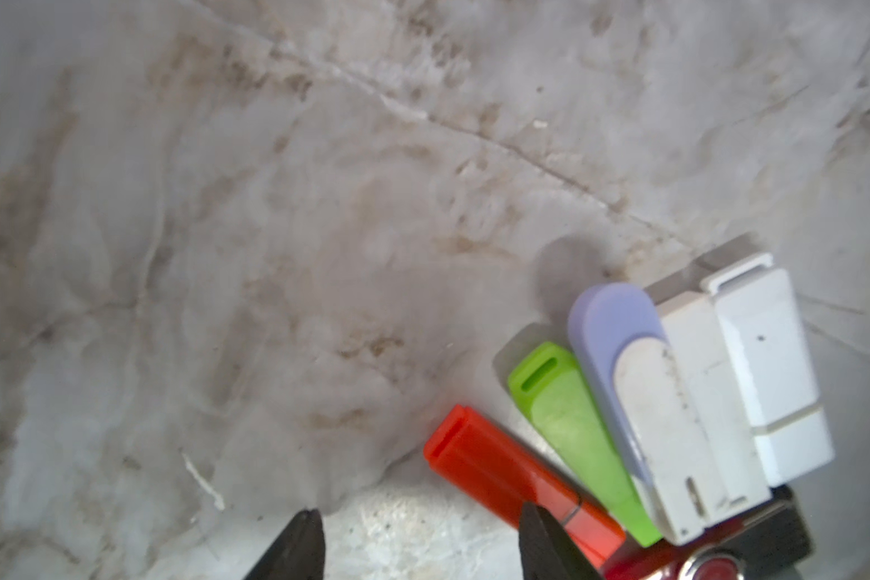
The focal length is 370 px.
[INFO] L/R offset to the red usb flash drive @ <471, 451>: 1 cm to the right.
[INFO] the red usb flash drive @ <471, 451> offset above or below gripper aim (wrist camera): 2 cm up.
